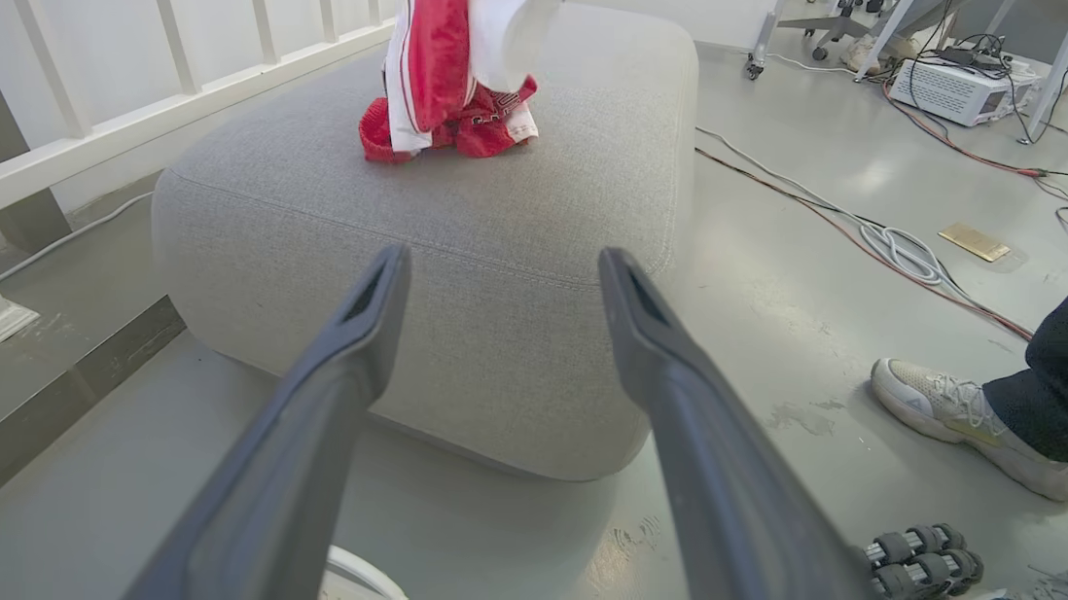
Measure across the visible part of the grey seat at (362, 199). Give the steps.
True size ≈ 47.9 cm
Edge pixels: (177, 162), (678, 263)
Size in the image = √((678 − 177)² + (263 − 162)²) = 511 px
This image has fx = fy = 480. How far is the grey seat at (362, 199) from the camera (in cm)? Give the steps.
Distance = focal length × true size / size in the image = 480 × 47.9 / 511 = 45.0 cm
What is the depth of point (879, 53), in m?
2.254
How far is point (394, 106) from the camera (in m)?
0.369
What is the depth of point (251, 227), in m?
0.423
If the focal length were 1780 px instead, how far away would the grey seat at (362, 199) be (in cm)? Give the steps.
Distance = focal length × true size / size in the image = 1780 × 47.9 / 511 = 166.9 cm
